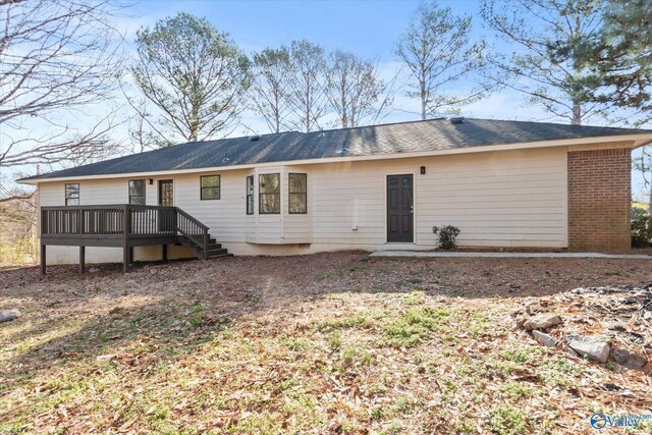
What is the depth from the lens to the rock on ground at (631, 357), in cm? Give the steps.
Opposite edges: (611, 354), (645, 365)
Actual span across the view ~ 28.5 cm
Span in pixels = sqrt((645 - 611)**2 + (365 - 354)**2) = 36 px
Focal length ~ 340 px
Distance from the camera = focal length * actual span / span in pixels = 340 * 28.5 / 36 = 269.2 cm
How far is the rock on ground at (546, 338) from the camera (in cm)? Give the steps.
Opposite edges: (531, 334), (557, 343)
Actual span across the view ~ 24.4 cm
Span in pixels = sqrt((557 - 531)**2 + (343 - 334)**2) = 28 px
Distance from the camera = focal length * actual span / span in pixels = 340 * 24.4 / 28 = 296.3 cm
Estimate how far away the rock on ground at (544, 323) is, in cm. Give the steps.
Opposite edges: (522, 324), (561, 319)
Actual span across the view ~ 38.6 cm
Span in pixels = sqrt((561 - 522)**2 + (324 - 319)**2) = 39 px
Distance from the camera = focal length * actual span / span in pixels = 340 * 38.6 / 39 = 336.5 cm
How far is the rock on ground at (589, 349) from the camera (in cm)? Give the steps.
Opposite edges: (567, 340), (609, 354)
Actual span across the view ~ 37.1 cm
Span in pixels = sqrt((609 - 567)**2 + (354 - 340)**2) = 44 px
Distance from the camera = focal length * actual span / span in pixels = 340 * 37.1 / 44 = 286.7 cm
